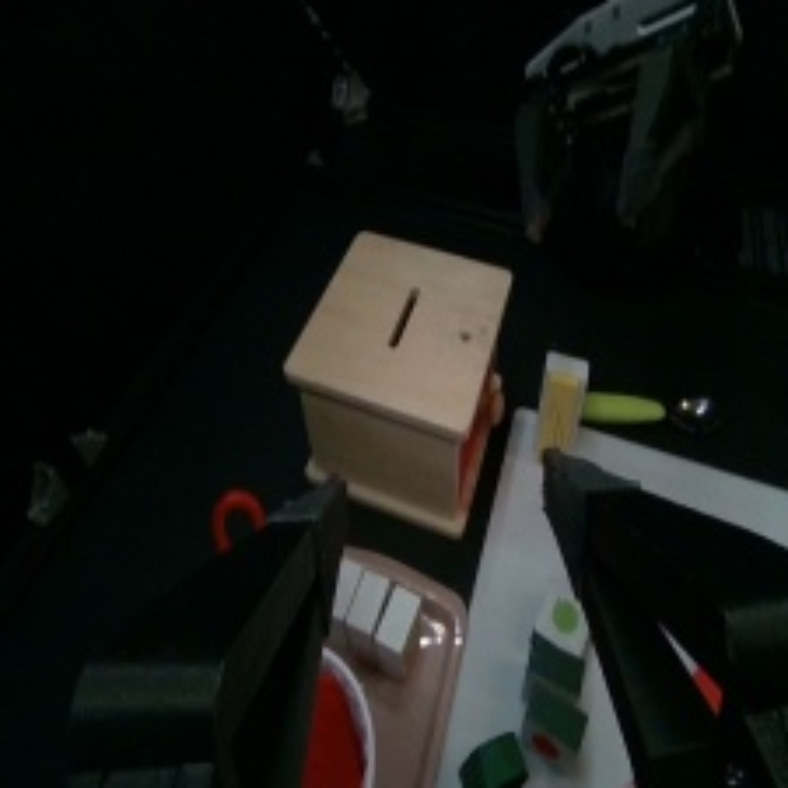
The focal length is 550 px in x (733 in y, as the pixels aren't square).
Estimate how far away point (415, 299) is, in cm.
45.5
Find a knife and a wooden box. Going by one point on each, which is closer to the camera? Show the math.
Knife: pixel (614, 411), depth ≈ 50.1 cm
Wooden box: pixel (401, 376), depth ≈ 40.1 cm
Compare the depths: 40.1 < 50.1
Closer to the camera: wooden box
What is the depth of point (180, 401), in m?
0.523
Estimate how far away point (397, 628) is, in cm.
37.2
